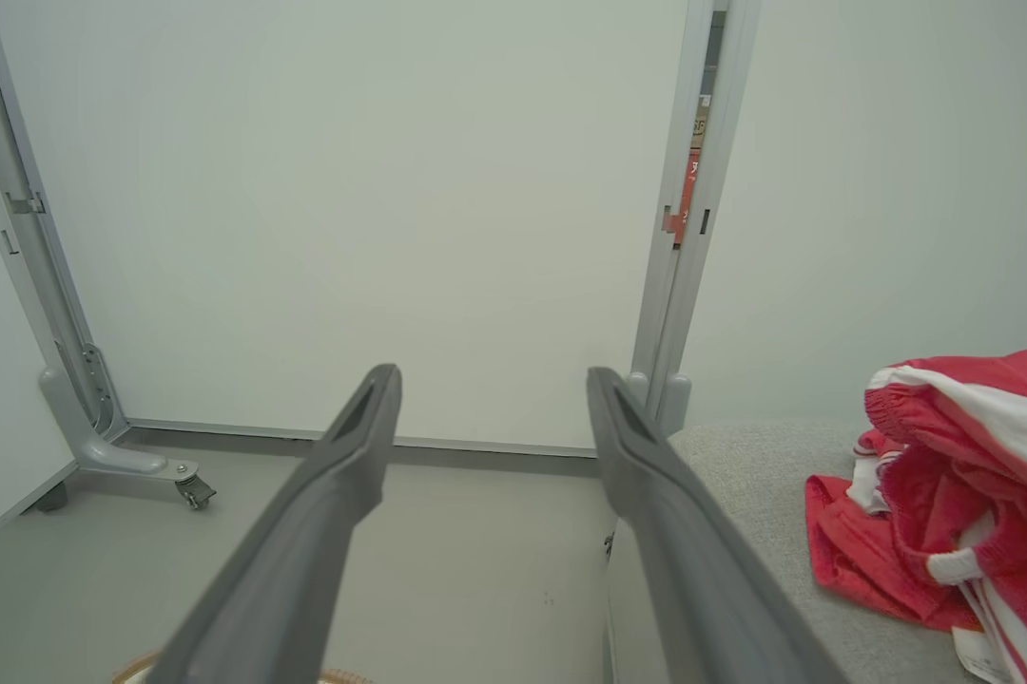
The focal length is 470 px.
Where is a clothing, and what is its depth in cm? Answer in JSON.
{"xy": [954, 503], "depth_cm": 25.2}
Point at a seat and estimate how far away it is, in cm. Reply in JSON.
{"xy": [754, 466], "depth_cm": 38.7}
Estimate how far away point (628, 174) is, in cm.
64.6
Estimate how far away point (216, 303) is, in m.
0.779
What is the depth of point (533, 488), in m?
0.841
